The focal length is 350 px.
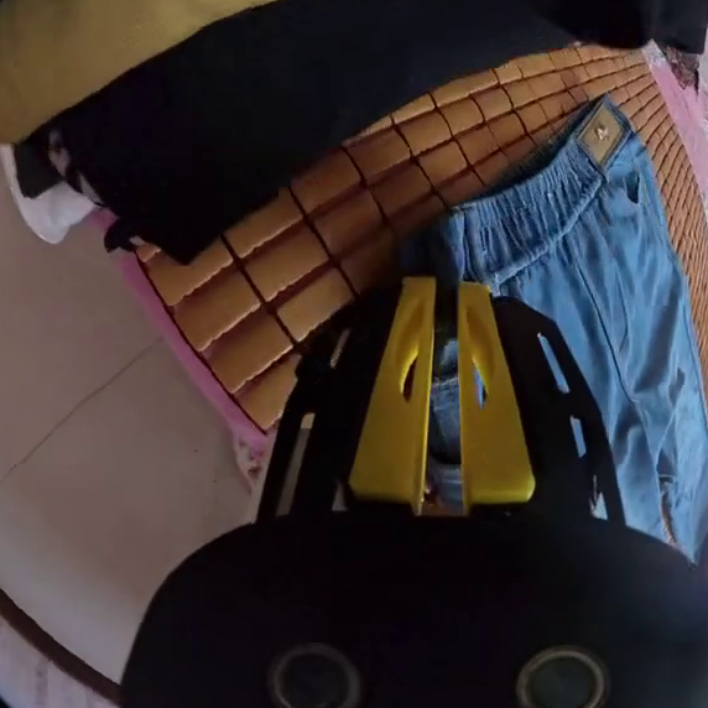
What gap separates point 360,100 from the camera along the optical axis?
12.3 cm

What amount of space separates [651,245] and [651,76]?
54.7 cm

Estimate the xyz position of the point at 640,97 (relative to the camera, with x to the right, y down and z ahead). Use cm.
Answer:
(51.1, -46.5, 36.5)

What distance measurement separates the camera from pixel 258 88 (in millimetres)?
103

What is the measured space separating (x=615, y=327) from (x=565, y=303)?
0.093 metres

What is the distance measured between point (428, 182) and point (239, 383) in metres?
0.182

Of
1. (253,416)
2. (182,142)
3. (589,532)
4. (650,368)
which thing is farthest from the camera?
(650,368)

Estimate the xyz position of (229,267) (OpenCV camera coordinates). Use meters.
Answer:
(-0.071, -0.044, 0.188)

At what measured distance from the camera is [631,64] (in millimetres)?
360

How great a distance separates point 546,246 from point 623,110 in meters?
0.382

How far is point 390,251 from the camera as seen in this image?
218mm

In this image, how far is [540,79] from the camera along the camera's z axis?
260mm

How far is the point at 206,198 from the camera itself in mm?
132

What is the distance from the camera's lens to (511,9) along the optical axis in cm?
10.2

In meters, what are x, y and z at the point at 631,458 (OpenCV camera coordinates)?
(0.317, 0.146, 0.324)

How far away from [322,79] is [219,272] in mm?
115

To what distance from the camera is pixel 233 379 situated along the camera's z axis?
0.195m

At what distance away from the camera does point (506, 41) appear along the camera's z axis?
0.394ft

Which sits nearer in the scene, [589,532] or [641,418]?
[589,532]

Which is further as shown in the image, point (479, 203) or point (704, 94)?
point (704, 94)

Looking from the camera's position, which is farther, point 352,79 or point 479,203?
point 479,203

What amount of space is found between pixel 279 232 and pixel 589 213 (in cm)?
29.8

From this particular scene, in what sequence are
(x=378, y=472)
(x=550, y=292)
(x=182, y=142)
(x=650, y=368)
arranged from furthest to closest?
(x=650, y=368) > (x=550, y=292) > (x=182, y=142) > (x=378, y=472)
